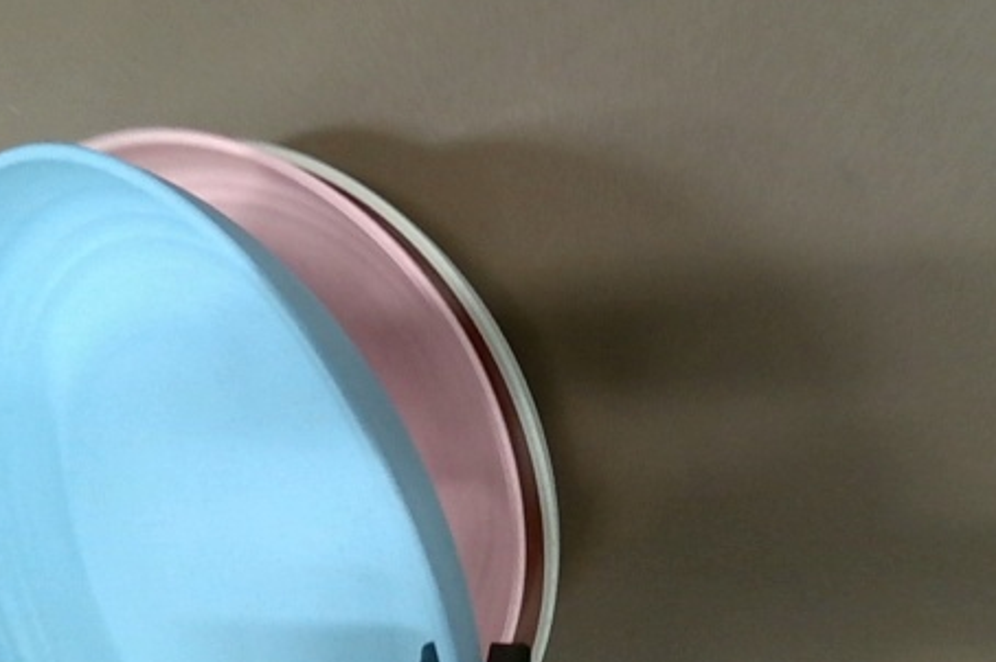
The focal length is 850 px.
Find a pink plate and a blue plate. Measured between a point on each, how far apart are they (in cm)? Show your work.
Pink plate: pixel (406, 307), depth: about 20.0 cm
Blue plate: pixel (187, 560), depth: about 21.3 cm
Difference in the image plane: about 8.5 cm
Depth difference = 21.3 - 20.0 = 1.3 cm
Total distance = sqrt(difference in the image plane^2 + depth difference^2) = sqrt(8.5^2 + 1.3^2) = 8.6 cm
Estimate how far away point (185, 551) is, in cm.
21.3
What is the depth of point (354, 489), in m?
0.18
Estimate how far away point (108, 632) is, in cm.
23.3
